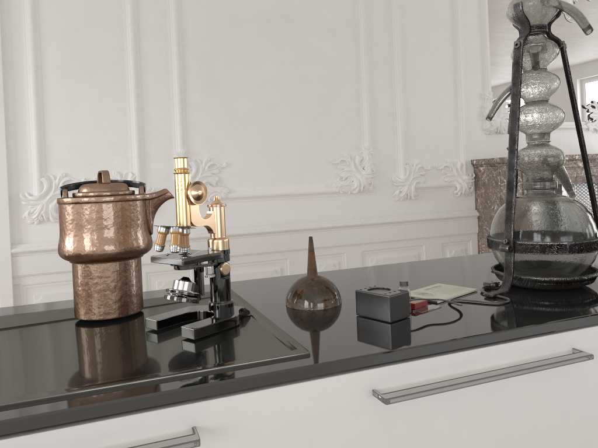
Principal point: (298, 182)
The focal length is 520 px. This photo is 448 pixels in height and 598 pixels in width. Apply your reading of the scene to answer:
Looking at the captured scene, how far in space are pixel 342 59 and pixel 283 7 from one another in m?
0.58

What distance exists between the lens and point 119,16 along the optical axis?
3.38m

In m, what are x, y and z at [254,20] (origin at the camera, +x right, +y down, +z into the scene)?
(-0.32, -1.17, 3.70)

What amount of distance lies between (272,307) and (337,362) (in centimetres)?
33

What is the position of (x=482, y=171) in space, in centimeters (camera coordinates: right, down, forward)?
(152, -9, 426)

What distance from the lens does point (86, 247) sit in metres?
0.93

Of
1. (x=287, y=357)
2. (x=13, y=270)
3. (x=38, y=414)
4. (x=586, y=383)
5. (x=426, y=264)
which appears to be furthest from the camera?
(x=13, y=270)

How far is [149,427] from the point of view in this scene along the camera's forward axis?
0.61 meters

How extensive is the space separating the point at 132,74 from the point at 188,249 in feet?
9.12

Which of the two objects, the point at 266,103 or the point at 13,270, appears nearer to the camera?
the point at 13,270

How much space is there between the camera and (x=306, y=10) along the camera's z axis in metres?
3.85

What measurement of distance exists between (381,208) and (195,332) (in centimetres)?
334

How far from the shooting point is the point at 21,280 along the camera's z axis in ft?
10.3

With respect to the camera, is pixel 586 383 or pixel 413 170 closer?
pixel 586 383

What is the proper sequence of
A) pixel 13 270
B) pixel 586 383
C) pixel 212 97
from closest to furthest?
pixel 586 383 → pixel 13 270 → pixel 212 97

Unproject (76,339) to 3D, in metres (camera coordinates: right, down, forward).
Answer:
(-0.37, 0.26, 0.86)

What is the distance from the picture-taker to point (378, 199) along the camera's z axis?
4040mm

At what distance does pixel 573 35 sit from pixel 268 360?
5093 mm

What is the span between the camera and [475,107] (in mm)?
4379

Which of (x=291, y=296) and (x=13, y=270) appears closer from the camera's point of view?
(x=291, y=296)

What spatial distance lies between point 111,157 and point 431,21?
2.72 m

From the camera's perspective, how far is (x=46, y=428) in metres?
0.58

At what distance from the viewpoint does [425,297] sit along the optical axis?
1.01 metres
